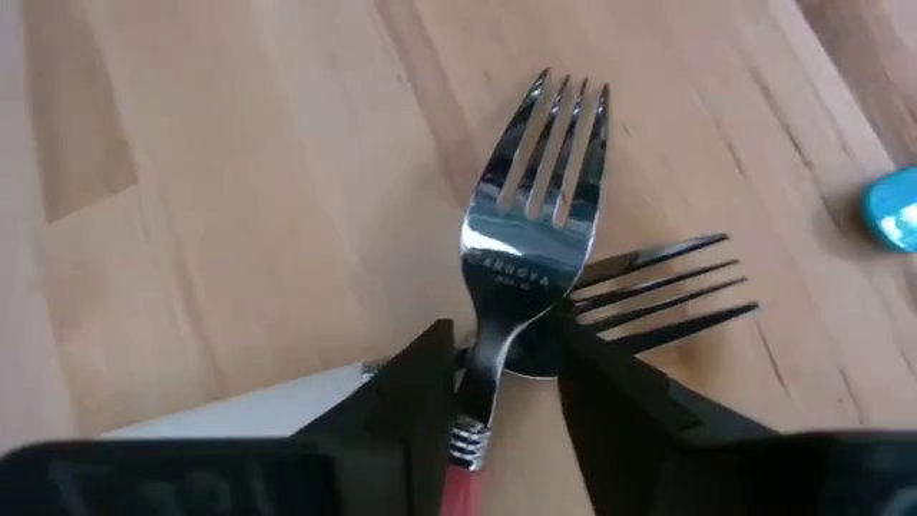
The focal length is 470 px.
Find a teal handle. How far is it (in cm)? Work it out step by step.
Location: (890, 195)
Edge pixels: (889, 175), (889, 247)
Size in pixels = 247 - 175 = 72 px
Real size ≈ 1.6 cm
Distance from the camera = focal length × real size / size in pixels = 470 × 1.6 / 72 = 10.4 cm
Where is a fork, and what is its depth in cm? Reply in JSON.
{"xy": [526, 250], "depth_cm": 9.2}
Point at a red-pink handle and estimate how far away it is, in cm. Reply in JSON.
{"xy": [463, 486], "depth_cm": 9.6}
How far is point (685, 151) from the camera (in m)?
0.12
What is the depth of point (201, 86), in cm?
13.6
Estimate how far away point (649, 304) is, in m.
0.11
